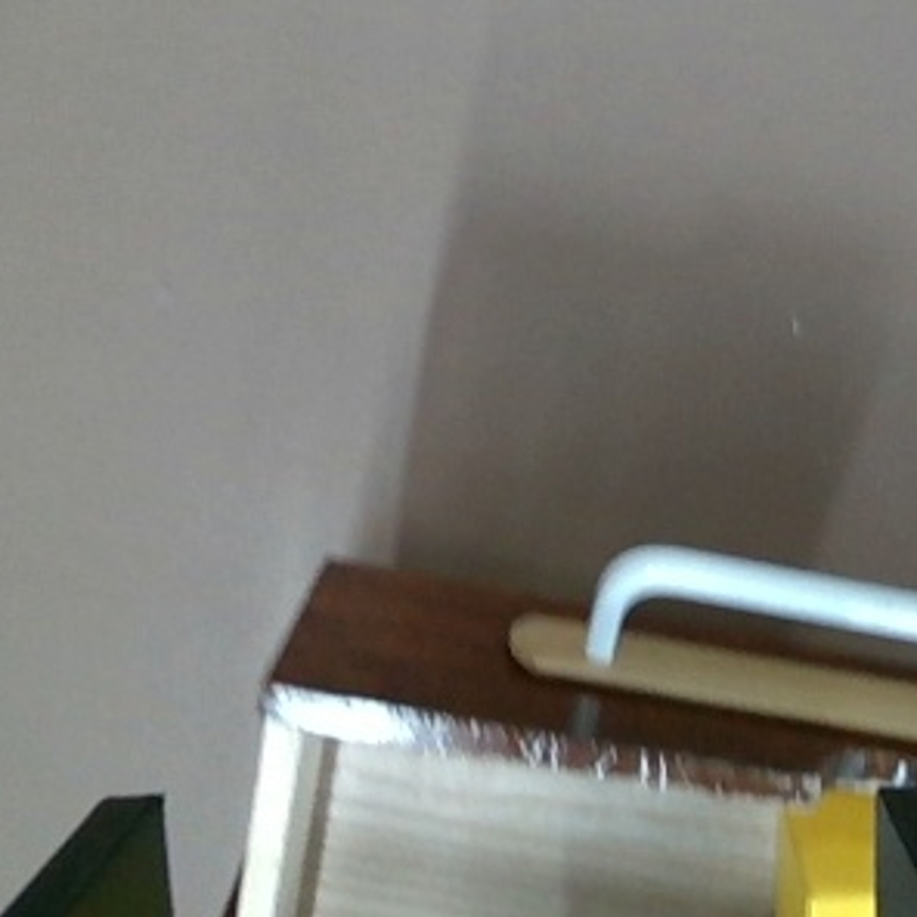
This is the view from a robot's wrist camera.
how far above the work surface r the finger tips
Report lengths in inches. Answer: approximately 11.6 inches
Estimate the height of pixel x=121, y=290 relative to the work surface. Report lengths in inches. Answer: approximately 0.0 inches
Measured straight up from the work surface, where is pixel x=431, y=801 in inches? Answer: approximately 4.8 inches
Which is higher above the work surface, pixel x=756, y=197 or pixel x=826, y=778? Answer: pixel x=826, y=778
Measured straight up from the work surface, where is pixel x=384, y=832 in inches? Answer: approximately 4.8 inches
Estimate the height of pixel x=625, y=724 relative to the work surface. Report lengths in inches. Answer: approximately 6.8 inches
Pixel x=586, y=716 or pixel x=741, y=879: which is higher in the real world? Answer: pixel x=586, y=716
